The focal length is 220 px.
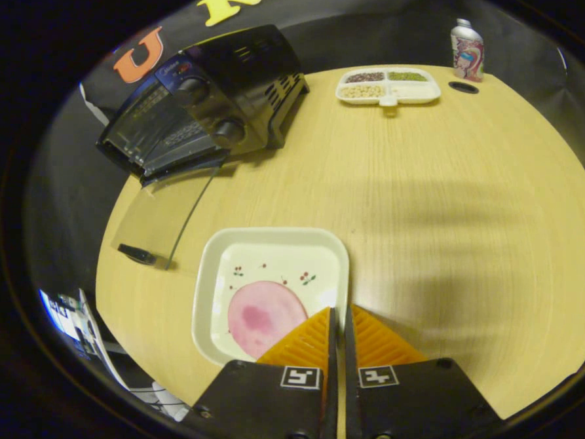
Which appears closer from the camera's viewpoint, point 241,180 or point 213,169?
point 241,180

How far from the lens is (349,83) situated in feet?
0.84

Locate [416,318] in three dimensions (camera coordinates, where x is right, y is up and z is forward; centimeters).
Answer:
(7.9, -7.6, 10.6)

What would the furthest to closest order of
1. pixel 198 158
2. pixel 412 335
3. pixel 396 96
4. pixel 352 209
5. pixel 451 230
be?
pixel 198 158 > pixel 396 96 > pixel 352 209 > pixel 451 230 > pixel 412 335

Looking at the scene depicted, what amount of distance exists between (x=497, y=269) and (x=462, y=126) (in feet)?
0.62

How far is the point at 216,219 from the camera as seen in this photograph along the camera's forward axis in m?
0.24

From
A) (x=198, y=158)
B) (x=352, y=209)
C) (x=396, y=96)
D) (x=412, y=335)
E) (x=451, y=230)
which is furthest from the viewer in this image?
(x=198, y=158)

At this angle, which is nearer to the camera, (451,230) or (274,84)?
(451,230)

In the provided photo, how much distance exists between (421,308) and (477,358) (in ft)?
0.22

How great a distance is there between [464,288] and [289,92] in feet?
1.11

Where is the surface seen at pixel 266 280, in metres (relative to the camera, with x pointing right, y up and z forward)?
(-0.023, -0.056, 0.166)

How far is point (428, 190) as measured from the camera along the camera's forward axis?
14.6 cm

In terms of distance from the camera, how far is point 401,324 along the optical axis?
109 millimetres

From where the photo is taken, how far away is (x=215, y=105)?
0.560ft

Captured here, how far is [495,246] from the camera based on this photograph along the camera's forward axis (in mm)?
100

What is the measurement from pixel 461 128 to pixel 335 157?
15.8 cm

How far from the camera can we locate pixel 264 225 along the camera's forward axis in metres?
0.20

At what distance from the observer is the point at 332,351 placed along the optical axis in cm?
8.3

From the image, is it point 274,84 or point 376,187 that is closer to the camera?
point 376,187

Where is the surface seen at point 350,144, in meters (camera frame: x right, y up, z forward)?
(0.058, 0.093, 0.206)

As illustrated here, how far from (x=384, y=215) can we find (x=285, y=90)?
0.817ft

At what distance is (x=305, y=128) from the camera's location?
253 mm

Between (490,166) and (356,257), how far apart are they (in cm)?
17.0
